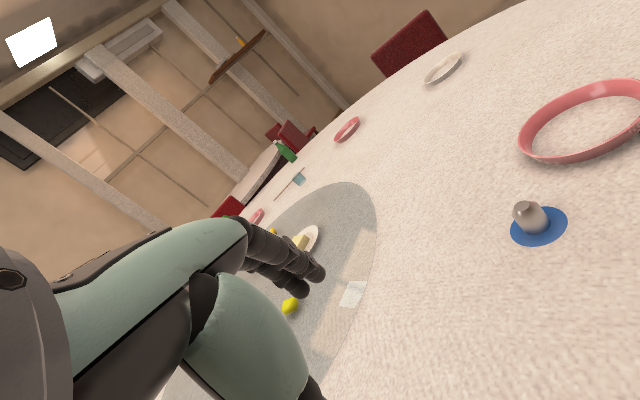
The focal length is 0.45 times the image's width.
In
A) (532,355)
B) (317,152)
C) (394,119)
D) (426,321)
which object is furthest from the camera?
(317,152)

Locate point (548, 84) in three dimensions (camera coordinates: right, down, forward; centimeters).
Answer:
(47.5, -24.0, 61.9)

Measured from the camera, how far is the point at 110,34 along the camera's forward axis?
3396 mm

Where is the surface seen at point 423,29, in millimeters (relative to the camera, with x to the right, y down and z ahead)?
(571, -940, 1643)

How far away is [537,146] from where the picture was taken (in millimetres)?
531

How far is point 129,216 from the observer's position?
3349mm

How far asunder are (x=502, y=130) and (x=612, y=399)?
0.50m

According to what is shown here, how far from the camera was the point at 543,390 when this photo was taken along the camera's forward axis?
0.31 meters

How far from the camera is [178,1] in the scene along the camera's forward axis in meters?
4.18

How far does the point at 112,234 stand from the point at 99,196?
436 millimetres

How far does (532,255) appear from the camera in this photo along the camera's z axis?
410 mm

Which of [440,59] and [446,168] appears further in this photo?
[440,59]

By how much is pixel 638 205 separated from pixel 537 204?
97 millimetres

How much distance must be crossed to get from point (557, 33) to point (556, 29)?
2.5 cm

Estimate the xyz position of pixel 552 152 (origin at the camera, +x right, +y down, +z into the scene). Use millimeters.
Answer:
(389, -79, 499)

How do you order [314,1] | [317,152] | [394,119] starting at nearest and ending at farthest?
[394,119] < [317,152] < [314,1]

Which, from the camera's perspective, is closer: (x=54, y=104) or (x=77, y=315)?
(x=77, y=315)

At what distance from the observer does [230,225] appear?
105 millimetres

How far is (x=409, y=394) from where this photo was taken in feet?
1.34

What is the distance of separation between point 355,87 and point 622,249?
5.35 meters

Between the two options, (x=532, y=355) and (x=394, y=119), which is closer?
(x=532, y=355)

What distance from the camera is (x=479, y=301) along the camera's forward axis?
1.385 ft

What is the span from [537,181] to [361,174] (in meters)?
0.59
